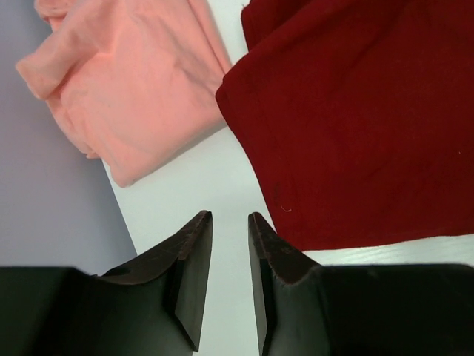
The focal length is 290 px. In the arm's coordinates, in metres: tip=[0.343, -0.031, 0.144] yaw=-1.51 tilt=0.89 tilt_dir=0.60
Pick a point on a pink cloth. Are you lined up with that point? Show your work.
Pink cloth: pixel (127, 72)
Spot straight below the gripper: (306, 182)
Offset right in the picture ≈ -0.179 m
Offset up in the picture ≈ 0.106 m
Picture right, in the arm's axes = (cos(yaw), sin(yaw)) = (cos(-1.51), sin(-1.51)) = (0.061, -0.998)
Picture up, in the arm's axes = (-sin(yaw), cos(yaw)) = (0.998, 0.061)
Move = offset right × picture right + offset up × picture up = -0.179 × (0.061, -0.998) + 0.106 × (0.998, 0.061) = (0.095, 0.185) m
New position = tip + move = (0.343, -0.031) + (0.095, 0.185) = (0.438, 0.154) m
Length of the move = √(0.095² + 0.185²) = 0.208 m
Lined up (within 0.02 m)? 0.208 ≥ 0.02, so no
